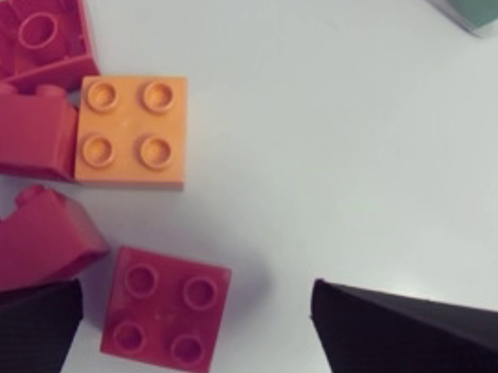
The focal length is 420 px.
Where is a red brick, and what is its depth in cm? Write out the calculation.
Pixel: (166, 309)
Edge pixels: (106, 298), (219, 323)
Span in pixels = √((219 - 106)² + (323 - 298)²) = 116 px
Physical span ≈ 3.2 cm
Distance from the camera = focal length × physical span / span in pixels = 420 × 3.2 / 116 = 11.6 cm
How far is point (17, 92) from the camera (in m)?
0.12
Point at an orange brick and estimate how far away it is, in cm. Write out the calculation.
Pixel: (131, 129)
Edge pixels: (131, 76), (131, 184)
Span in pixels = 184 - 76 = 108 px
Physical span ≈ 3.1 cm
Distance from the camera = focal length × physical span / span in pixels = 420 × 3.1 / 108 = 12.1 cm
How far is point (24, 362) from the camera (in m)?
0.07
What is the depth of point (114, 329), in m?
0.11
